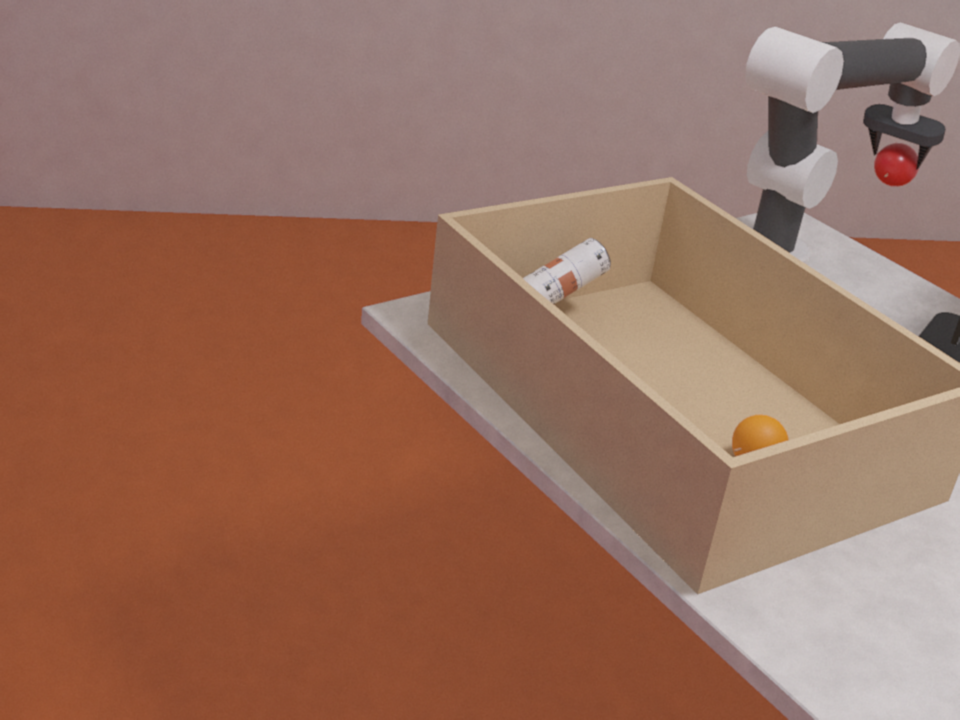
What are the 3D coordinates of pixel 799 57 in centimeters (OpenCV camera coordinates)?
(44.9, -42.6, 176.6)

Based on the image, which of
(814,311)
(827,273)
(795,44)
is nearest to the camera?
(814,311)

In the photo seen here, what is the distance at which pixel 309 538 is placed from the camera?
9.036 ft

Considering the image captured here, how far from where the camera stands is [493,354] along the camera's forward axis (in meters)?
1.618

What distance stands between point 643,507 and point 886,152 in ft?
3.724

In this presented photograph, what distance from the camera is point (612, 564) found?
109.81 inches

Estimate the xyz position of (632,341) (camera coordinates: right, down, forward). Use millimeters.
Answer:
(216, -26, 1776)

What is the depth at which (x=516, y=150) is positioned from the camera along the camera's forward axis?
4.054m

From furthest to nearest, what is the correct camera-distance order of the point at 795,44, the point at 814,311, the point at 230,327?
the point at 230,327 > the point at 795,44 > the point at 814,311

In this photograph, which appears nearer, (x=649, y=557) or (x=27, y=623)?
(x=649, y=557)

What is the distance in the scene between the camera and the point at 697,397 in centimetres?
167.0

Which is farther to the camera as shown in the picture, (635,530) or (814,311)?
(814,311)

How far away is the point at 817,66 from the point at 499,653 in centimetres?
133.3

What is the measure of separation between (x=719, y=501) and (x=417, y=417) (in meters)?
1.951

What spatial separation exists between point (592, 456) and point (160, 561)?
1.458 meters

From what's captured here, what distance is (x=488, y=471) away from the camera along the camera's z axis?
3029mm

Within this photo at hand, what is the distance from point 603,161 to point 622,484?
2817 millimetres

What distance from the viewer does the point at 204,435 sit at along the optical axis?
3.029 meters

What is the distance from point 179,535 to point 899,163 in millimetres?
1648

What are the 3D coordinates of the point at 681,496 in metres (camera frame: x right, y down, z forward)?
(0.214, 0.145, 1.334)

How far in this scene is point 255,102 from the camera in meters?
3.850

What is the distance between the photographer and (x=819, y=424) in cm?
164.6
